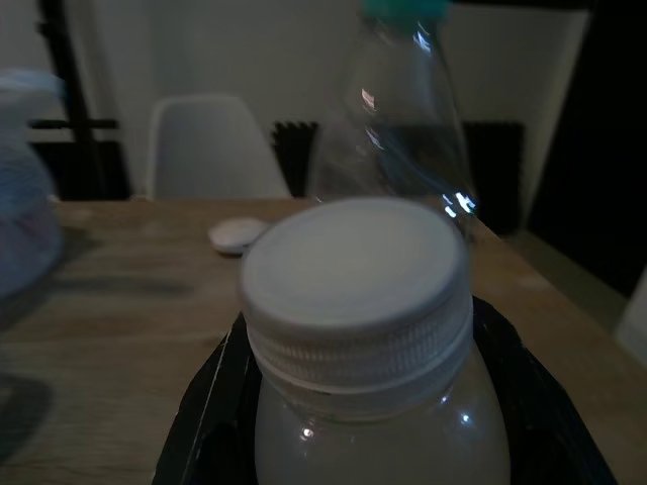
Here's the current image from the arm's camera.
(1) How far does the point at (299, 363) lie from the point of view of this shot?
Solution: about 6.1 cm
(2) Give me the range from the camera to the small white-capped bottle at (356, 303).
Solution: about 5.9 cm
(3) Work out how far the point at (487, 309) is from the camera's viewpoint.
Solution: about 8.0 cm
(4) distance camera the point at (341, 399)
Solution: about 6.1 cm
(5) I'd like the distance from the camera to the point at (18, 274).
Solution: about 31.1 cm
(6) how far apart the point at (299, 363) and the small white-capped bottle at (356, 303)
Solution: about 1.3 cm
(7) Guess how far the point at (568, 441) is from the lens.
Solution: about 6.1 cm
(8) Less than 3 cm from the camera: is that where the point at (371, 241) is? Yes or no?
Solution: no
